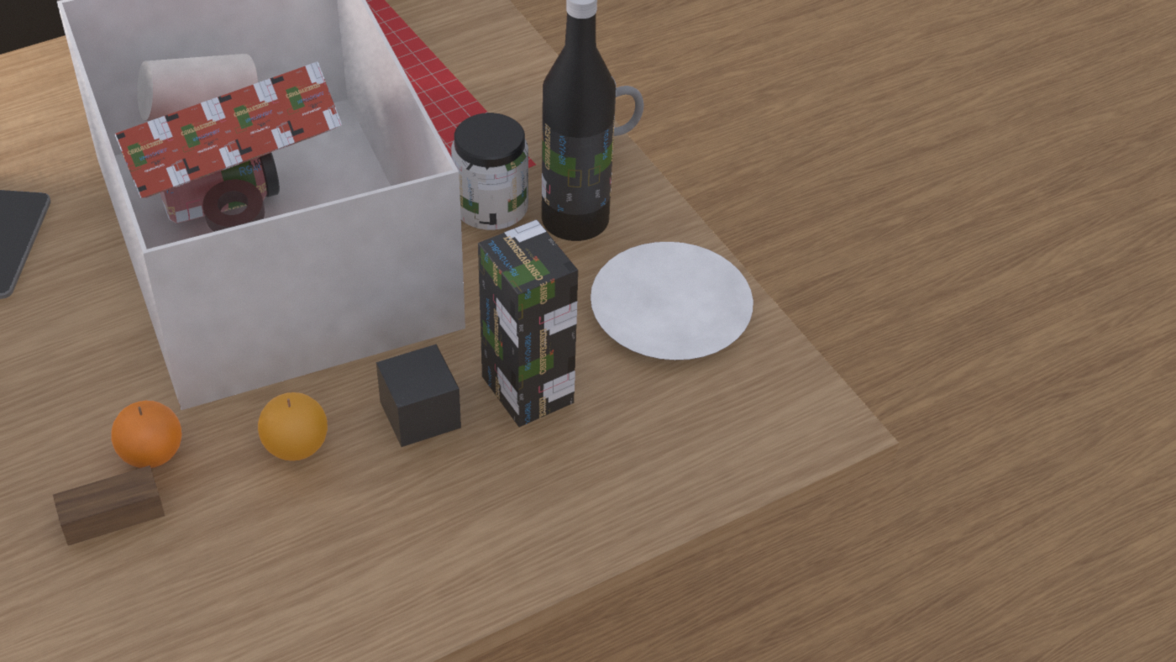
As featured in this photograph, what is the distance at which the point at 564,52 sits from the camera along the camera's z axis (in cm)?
166.3

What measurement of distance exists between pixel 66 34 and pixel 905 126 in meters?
1.690

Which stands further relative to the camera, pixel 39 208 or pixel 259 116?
pixel 39 208

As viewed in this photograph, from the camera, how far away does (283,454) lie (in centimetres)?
156.8

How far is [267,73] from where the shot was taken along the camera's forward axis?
1.888m

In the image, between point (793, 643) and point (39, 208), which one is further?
point (793, 643)

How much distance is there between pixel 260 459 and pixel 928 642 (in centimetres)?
106.4

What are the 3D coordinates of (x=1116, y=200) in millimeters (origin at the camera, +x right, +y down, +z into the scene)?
(920, -227, 2866)

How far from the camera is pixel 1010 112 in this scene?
118.86 inches

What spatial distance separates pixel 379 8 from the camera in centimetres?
208.7

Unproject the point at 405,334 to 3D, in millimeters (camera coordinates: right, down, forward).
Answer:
(-188, 4, 1691)

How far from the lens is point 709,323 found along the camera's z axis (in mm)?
1731

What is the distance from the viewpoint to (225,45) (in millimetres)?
1838

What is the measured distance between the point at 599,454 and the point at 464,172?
0.356 meters

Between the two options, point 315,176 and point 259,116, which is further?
point 315,176

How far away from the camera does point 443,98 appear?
197.1cm

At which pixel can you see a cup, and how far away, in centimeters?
(190, 81), 172.1 centimeters

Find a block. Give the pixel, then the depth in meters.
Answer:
(108, 505), 1.517 meters

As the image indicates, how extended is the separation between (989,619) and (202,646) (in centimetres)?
122.3
